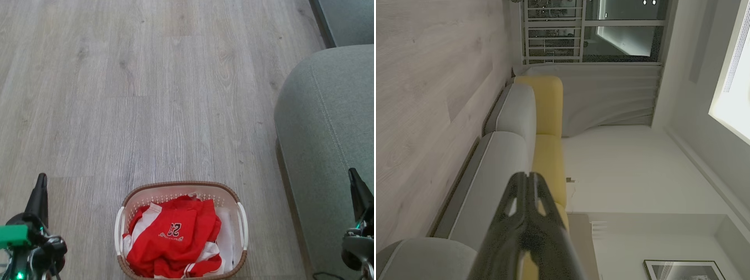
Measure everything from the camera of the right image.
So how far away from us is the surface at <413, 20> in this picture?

0.94 meters.

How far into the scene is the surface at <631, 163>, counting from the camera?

3.32 meters.

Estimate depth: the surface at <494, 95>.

2.42 meters.

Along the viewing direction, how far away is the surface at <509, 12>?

3.22 meters.

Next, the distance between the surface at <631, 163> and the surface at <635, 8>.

2.09 meters.

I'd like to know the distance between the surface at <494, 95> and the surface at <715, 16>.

2.96 meters.

